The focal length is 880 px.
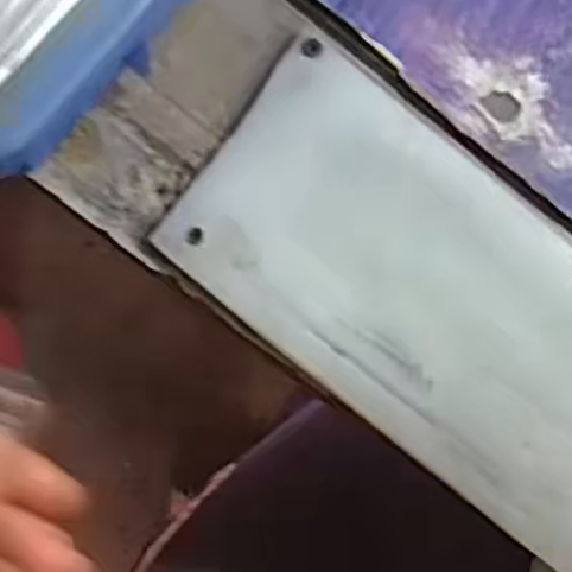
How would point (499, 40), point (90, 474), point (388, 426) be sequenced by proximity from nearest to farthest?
point (388, 426) < point (499, 40) < point (90, 474)

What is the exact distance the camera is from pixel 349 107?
12.18 inches

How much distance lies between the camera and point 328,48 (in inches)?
12.43

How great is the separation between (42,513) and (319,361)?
0.102 meters

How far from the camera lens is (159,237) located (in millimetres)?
302

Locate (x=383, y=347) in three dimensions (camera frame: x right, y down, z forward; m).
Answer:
(0.033, 0.021, 0.301)

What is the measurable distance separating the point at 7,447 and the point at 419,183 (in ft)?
0.521

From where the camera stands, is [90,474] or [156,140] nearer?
[156,140]

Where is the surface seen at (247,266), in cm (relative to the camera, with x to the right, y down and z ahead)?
(-1.3, -0.6, 30.0)

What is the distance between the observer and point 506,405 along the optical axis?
0.988 feet

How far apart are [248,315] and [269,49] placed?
9.3 centimetres

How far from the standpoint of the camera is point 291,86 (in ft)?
1.015

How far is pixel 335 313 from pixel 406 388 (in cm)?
3.5

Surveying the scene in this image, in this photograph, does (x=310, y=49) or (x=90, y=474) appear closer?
(x=310, y=49)

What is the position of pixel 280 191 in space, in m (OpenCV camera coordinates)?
(-0.002, -0.031, 0.304)

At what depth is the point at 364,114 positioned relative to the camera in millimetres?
309

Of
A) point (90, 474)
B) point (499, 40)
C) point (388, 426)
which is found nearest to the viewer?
point (388, 426)

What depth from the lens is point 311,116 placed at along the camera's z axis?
308 mm

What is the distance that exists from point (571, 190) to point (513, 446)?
0.096 metres

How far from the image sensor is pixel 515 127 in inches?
12.72

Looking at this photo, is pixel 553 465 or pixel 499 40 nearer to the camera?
pixel 553 465

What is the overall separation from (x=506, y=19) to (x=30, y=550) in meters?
0.245

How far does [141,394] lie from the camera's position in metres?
0.879
